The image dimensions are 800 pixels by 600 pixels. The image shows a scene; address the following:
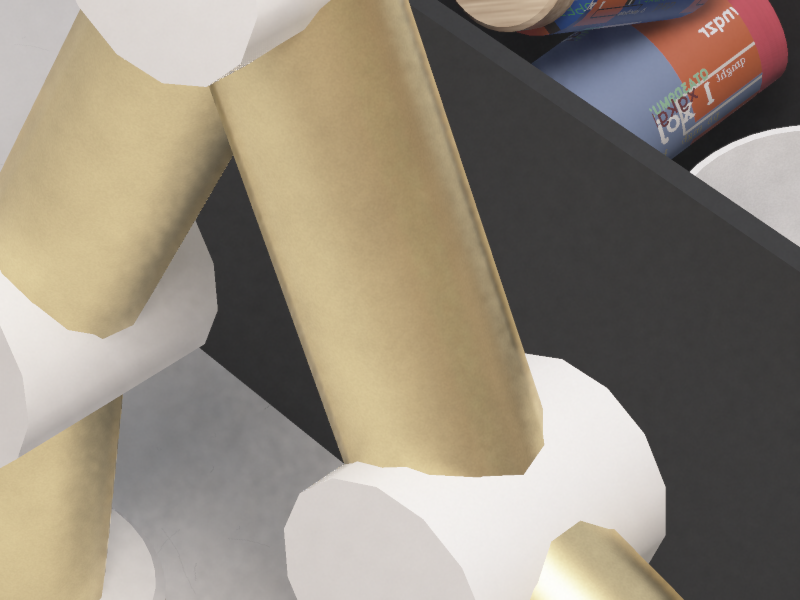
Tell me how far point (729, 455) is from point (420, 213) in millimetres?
225

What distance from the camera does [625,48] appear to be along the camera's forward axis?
1253 millimetres

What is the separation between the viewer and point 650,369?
3.571 ft

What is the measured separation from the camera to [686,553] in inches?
43.80

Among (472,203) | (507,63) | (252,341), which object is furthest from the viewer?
(252,341)

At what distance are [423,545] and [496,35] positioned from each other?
496 millimetres

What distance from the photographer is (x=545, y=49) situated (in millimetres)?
1405

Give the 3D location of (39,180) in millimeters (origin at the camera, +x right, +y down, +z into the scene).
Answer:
(-111, -37, 961)

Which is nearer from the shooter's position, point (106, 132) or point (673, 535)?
point (106, 132)

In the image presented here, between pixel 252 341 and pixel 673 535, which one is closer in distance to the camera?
pixel 673 535

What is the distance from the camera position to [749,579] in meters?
1.093

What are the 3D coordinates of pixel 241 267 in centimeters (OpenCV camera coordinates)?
(-6.3, -1.3, 124.3)

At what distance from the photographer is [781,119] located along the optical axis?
53.12 inches

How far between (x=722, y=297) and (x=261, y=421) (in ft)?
0.885

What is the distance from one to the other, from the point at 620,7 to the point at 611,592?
33.9 centimetres

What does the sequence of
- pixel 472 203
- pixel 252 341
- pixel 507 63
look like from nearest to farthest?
pixel 472 203, pixel 507 63, pixel 252 341

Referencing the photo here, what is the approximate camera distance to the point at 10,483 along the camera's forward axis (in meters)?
1.054

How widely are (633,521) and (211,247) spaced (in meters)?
0.344

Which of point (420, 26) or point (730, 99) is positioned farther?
point (730, 99)

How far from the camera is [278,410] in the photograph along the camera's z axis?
126.2 cm

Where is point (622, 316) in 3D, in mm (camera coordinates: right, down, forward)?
(78, 6, 1088)

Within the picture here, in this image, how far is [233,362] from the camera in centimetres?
127.2

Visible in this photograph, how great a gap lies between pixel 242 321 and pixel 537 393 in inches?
12.90
